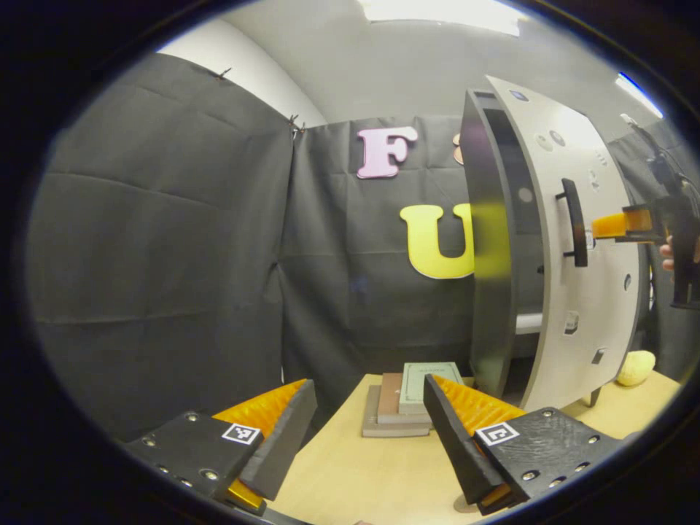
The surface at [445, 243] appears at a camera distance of 0.834 metres.
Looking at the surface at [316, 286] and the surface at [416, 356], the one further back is the surface at [316, 286].
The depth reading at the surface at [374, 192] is 0.960 metres.
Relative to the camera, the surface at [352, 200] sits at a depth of 0.981 metres.
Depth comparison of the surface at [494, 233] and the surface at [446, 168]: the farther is the surface at [446, 168].
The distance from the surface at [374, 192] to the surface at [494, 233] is 0.614 metres.
